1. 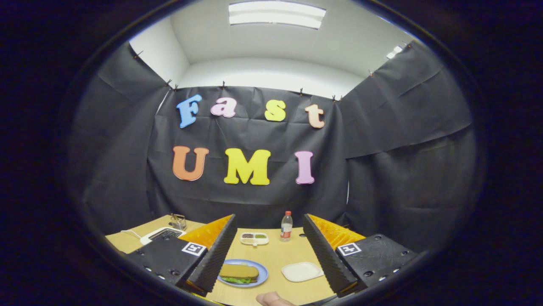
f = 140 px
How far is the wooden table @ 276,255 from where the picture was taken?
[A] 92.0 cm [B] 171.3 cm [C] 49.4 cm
C
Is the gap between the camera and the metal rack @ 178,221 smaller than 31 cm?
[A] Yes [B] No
B
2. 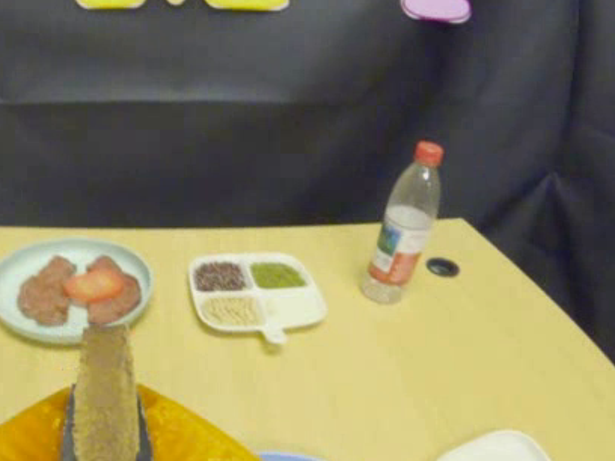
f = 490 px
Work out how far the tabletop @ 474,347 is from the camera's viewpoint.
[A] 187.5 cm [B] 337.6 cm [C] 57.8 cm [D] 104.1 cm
C
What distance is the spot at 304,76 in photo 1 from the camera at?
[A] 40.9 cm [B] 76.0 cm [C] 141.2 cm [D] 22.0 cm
C
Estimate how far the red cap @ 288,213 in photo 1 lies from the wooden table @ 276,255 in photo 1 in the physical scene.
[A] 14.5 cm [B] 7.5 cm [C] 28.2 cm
C
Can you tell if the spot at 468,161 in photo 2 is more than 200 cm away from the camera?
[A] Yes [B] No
B
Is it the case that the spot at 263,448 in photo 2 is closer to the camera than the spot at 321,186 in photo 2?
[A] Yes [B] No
A
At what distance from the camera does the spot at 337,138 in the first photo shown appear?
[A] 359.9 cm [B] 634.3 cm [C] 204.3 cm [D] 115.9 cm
D
